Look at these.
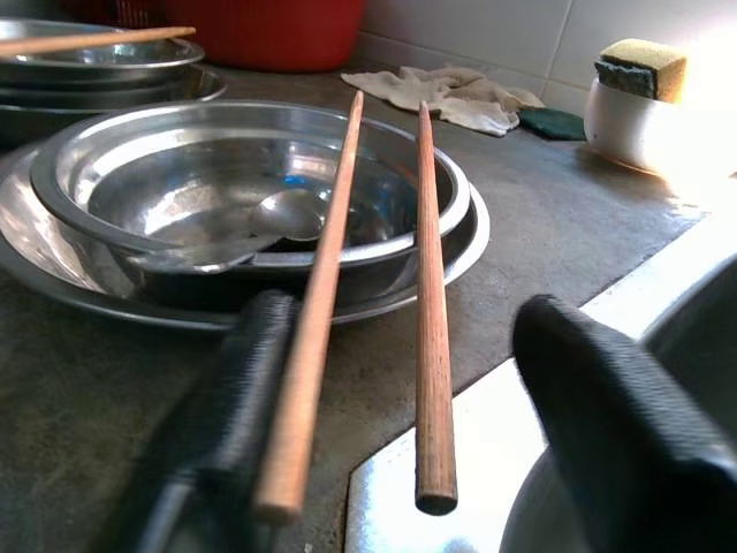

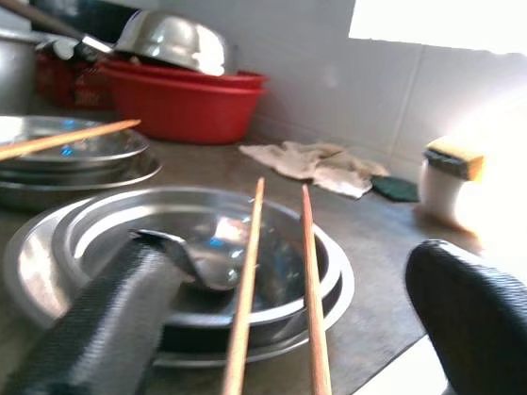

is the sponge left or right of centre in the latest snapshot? Right
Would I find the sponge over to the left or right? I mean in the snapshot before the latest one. Right
